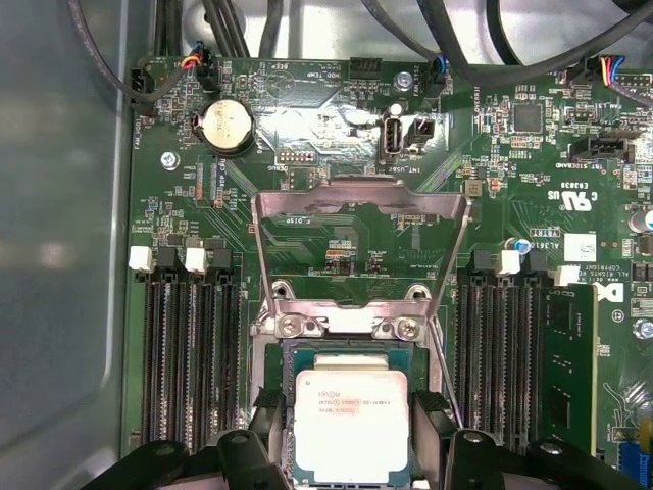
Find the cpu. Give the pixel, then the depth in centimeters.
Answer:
(349, 430), 15.3 centimeters

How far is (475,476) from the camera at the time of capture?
85 millimetres

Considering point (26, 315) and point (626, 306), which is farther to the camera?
point (626, 306)

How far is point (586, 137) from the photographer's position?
16.7 cm

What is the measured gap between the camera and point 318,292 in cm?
16.5

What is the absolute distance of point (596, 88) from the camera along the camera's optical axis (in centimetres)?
16.7

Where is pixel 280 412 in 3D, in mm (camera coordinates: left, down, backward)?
(15, 55, -138)

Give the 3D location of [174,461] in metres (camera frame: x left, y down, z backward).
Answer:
(0.035, 0.049, -0.093)

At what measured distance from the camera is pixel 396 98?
0.17m

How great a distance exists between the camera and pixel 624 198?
16.6 cm

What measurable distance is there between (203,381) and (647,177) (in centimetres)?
20.1

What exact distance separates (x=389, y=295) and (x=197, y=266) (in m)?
0.08

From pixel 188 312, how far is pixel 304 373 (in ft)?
0.17

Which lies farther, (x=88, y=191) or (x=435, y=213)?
(x=435, y=213)

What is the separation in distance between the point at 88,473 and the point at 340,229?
5.15 inches

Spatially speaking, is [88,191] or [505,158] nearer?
[88,191]

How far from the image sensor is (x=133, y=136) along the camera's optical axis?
16.7cm

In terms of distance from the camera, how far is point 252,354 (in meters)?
0.16
